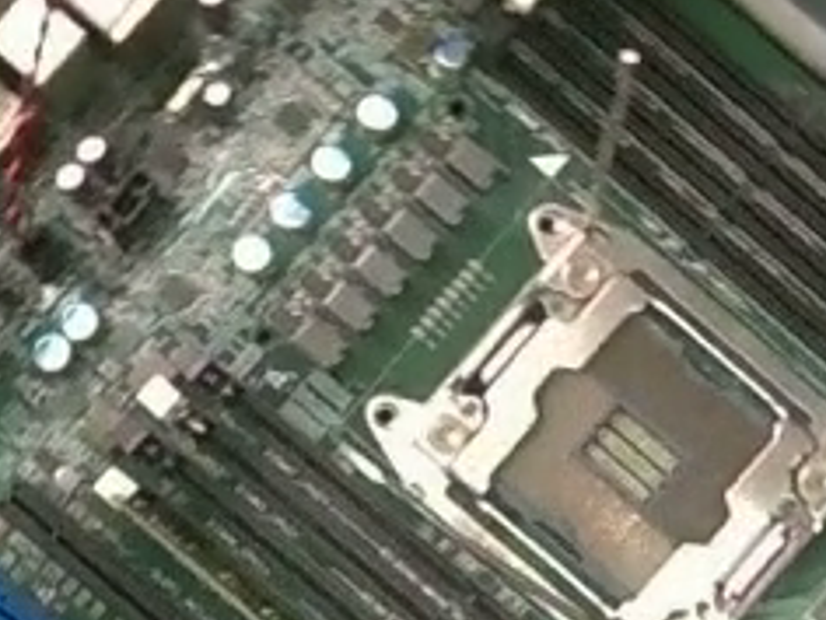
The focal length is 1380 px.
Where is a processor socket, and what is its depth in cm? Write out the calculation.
Pixel: (621, 446)
Endpoints: (486, 334), (776, 577)
Span in pixels = sqrt((776 - 486)^2 + (577 - 334)^2) = 378 px
Actual span: about 8.4 cm
Distance = focal length * actual span / span in pixels = 1380 * 8.4 / 378 = 30.7 cm
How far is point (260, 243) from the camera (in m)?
0.303
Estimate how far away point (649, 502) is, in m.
0.309
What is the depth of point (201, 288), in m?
0.311
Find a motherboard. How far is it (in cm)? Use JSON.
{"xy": [460, 439], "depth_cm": 30.6}
